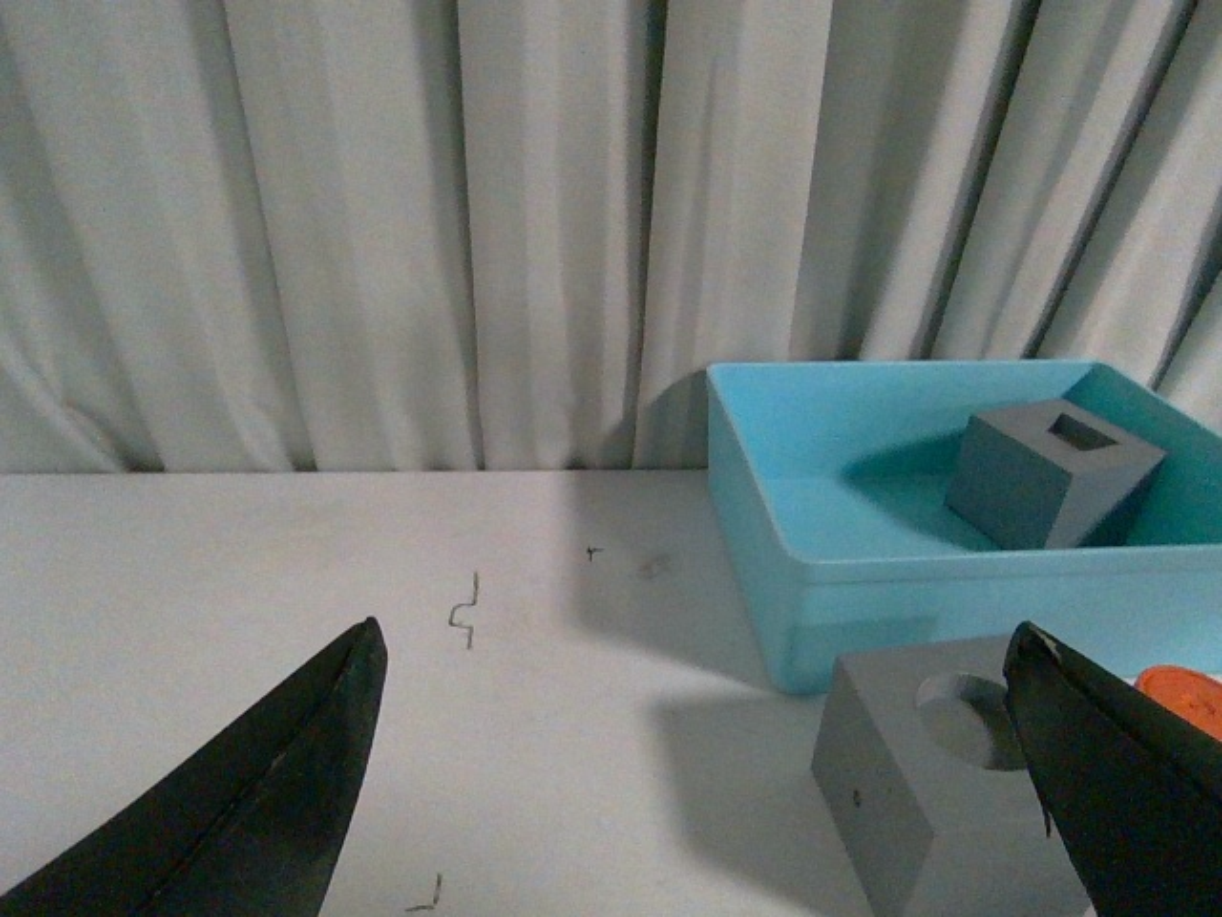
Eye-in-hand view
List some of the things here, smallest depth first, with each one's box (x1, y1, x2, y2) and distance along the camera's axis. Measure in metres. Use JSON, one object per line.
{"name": "gray block with hole", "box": [945, 399, 1165, 550], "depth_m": 0.495}
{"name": "white curtain", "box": [0, 0, 1222, 472], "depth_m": 0.508}

